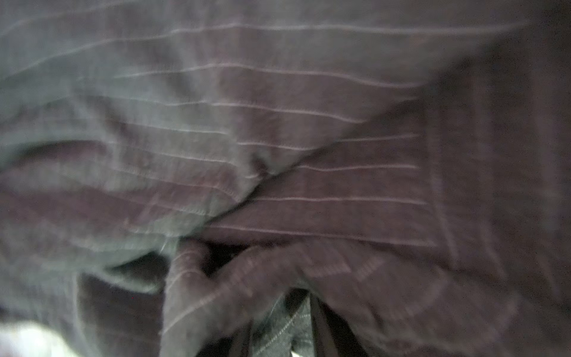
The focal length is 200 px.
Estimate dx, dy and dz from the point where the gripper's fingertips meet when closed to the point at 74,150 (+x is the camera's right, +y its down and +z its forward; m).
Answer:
(-0.097, -0.061, 0.000)

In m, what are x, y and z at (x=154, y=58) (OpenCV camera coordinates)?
(-0.049, -0.041, 0.076)

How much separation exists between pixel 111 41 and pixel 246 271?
98mm

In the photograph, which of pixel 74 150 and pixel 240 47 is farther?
pixel 74 150

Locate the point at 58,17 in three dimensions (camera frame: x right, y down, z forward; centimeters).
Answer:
(-8.8, -5.7, 7.8)

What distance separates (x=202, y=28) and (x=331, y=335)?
0.103 m

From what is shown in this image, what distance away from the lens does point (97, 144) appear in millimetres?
92

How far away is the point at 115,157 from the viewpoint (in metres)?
0.089

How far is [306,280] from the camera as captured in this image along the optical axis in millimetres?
77

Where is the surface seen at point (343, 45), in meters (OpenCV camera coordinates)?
(0.019, -0.037, 0.061)

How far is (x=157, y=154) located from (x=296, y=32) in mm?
73

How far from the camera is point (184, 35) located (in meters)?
0.071

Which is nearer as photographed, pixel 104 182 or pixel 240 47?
pixel 240 47

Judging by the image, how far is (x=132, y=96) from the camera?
0.083 meters

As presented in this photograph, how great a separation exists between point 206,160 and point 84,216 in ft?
0.202

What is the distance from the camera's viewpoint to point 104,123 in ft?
0.289

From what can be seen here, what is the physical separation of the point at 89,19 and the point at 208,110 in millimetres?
55

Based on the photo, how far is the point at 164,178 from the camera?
0.294 feet

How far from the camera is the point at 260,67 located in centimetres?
6.9

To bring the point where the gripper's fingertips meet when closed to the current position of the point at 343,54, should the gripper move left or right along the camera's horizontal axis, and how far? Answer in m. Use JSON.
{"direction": "right", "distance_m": 0.020}

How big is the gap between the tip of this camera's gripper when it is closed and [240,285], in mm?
26

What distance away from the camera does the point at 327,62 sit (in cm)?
6.4
